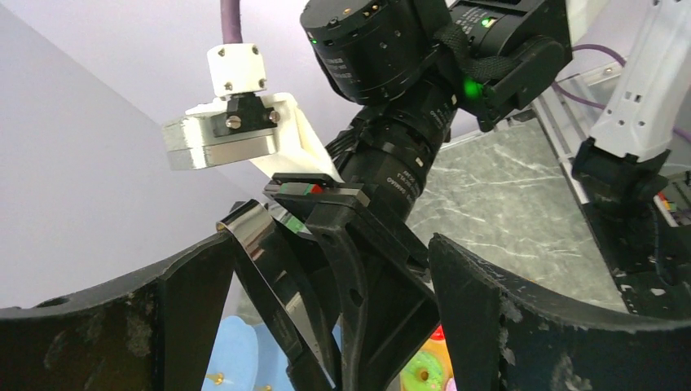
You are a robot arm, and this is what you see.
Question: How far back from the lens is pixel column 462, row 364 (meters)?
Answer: 0.107 meters

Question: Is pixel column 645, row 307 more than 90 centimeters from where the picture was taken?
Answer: nope

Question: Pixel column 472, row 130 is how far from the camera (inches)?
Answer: 29.7 inches

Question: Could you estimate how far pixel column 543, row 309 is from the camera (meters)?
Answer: 0.070 meters

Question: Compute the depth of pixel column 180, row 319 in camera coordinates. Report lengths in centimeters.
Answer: 10.0 centimeters

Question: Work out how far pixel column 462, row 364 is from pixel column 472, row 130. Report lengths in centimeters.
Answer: 71.7 centimeters

